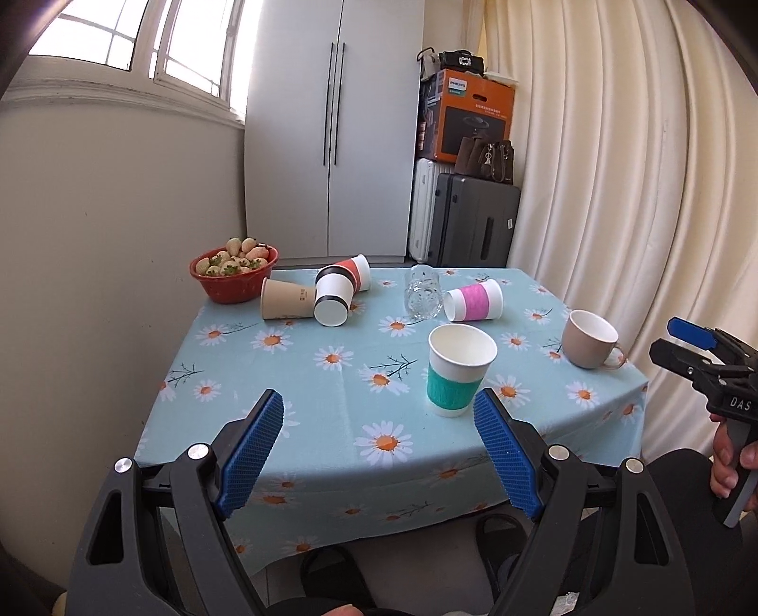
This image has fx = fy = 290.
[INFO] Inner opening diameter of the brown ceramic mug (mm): 93
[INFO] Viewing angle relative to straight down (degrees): 61
